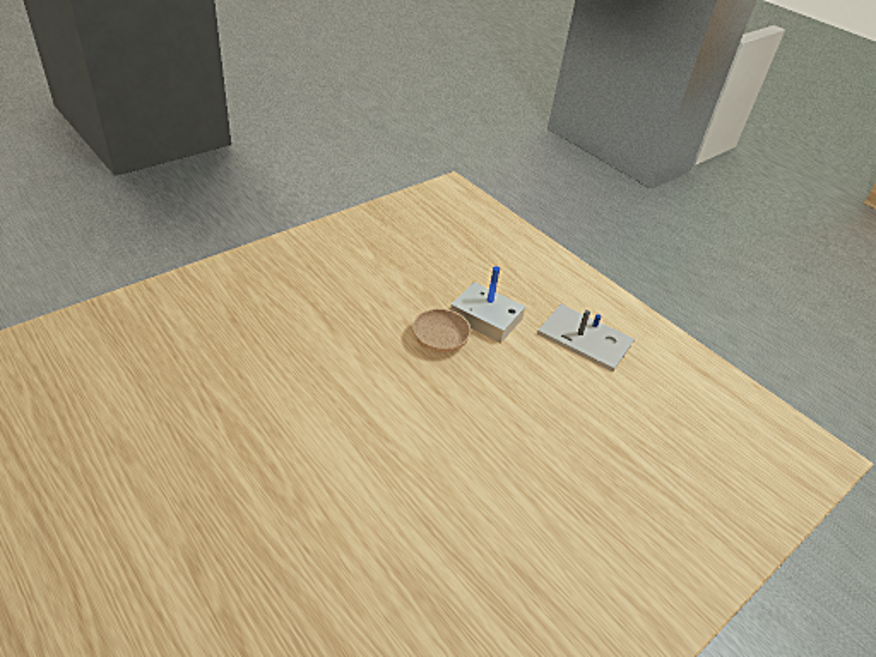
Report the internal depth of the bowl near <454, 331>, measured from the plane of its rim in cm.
2.0 cm
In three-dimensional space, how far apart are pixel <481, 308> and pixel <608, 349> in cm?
21.7 cm
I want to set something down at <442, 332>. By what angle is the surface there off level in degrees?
2 deg
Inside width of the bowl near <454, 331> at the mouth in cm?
8.9 cm
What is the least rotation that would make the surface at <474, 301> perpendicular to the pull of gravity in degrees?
1 deg
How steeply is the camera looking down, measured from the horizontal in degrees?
43 deg
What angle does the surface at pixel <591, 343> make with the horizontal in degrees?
1 deg
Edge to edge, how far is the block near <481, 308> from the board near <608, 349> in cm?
3.7 cm
